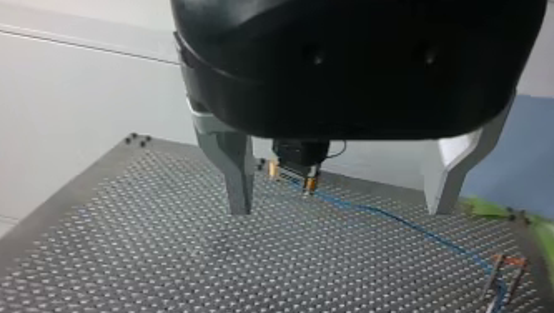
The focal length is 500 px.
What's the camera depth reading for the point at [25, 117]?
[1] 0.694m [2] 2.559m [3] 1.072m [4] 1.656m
[4]
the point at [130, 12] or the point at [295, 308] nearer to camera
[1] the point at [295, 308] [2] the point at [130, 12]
[1]
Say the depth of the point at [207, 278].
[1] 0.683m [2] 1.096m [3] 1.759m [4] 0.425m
[1]
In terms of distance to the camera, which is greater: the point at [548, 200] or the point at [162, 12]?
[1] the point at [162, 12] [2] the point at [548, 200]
[1]
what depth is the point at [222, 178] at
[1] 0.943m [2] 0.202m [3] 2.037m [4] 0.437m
[1]
